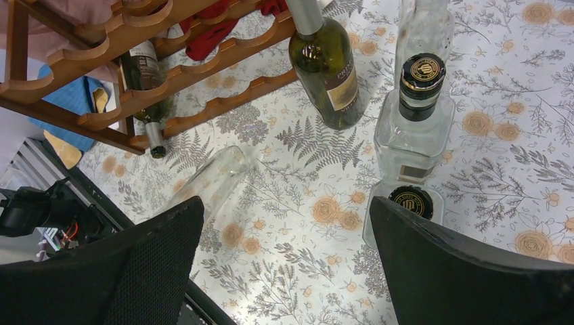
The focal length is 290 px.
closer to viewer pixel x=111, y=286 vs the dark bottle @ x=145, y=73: pixel x=111, y=286
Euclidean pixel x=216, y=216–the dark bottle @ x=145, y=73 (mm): 325
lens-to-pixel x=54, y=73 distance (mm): 383
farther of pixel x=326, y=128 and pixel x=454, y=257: pixel x=326, y=128
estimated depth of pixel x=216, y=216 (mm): 537
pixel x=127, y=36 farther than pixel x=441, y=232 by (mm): 270
